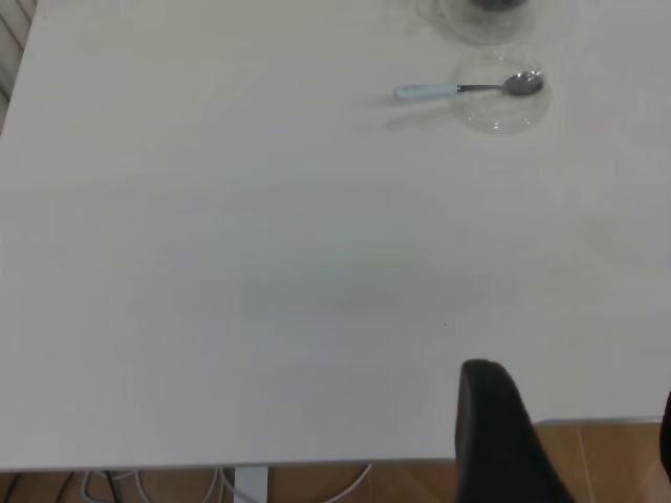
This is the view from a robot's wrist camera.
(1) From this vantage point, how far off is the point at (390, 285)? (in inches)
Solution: Approximately 19.6 in
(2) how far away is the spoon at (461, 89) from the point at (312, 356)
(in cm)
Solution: Approximately 27.9 cm
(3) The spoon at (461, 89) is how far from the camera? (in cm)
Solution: Approximately 57.8 cm
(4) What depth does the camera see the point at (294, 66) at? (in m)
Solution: Approximately 0.595 m
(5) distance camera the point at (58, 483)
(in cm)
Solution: Approximately 97.5 cm
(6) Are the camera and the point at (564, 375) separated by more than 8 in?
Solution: Yes
